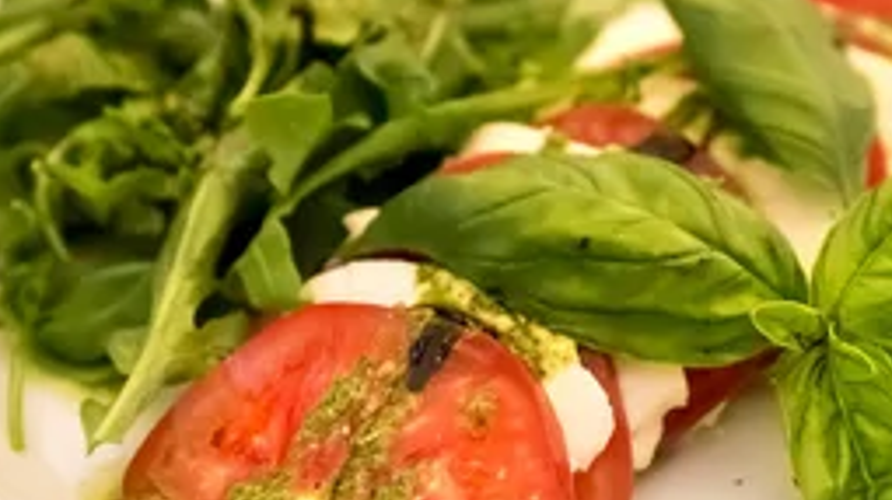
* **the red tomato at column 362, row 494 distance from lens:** 471 millimetres
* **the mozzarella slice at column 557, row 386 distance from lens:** 486 millimetres
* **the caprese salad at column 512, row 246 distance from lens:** 492 millimetres
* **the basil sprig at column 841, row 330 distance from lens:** 494 millimetres
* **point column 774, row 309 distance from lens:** 490 millimetres
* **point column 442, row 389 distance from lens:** 476 millimetres
